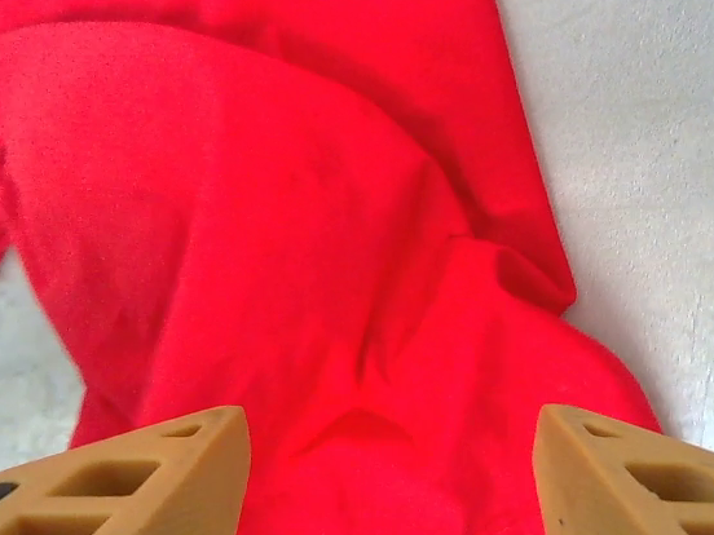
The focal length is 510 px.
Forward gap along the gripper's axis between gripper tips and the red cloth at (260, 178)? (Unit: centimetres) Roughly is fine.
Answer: Still 14 centimetres.
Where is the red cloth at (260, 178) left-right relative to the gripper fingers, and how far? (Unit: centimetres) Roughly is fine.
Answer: Maybe 6 centimetres to the left.
